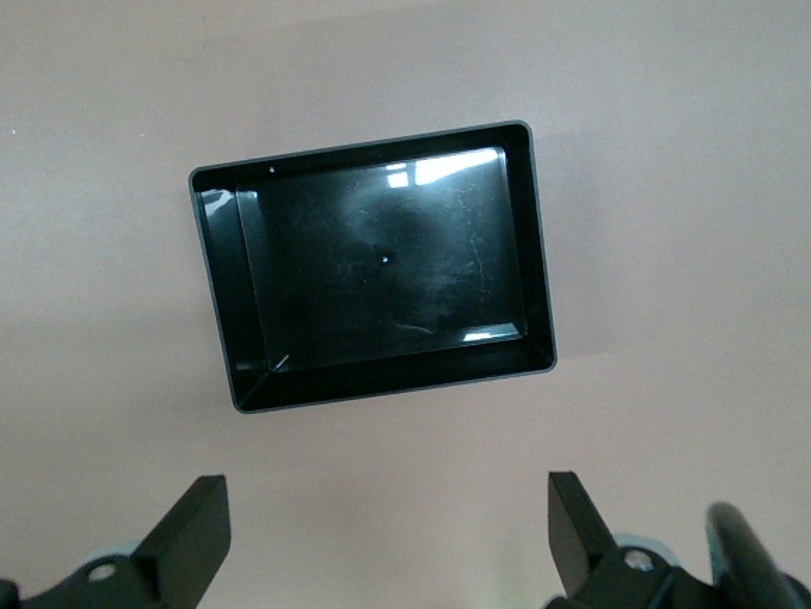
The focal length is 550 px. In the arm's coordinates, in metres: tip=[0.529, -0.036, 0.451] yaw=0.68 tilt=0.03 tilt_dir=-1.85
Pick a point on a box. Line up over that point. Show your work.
Box: at (533, 253)
Where the gripper would land: (420, 283)
Offset right in the image ≈ 0.118 m
Offset up in the image ≈ 0.037 m
Image right, in the arm's axes = (cos(yaw), sin(yaw)) = (cos(0.68), sin(0.68)) = (0.778, 0.629)
Image up, in the arm's axes = (-sin(yaw), cos(yaw)) = (-0.629, 0.778)
Move = offset right * image right + offset up * image up = 0.118 * (0.778, 0.629) + 0.037 * (-0.629, 0.778) = (0.069, 0.103) m
New position = tip + move = (0.529, -0.036) + (0.069, 0.103) = (0.598, 0.067) m
Length of the move = sqrt(0.069^2 + 0.103^2) = 0.124 m
Lined up before moving (within 0.02 m)? 0.124 >= 0.02, so no
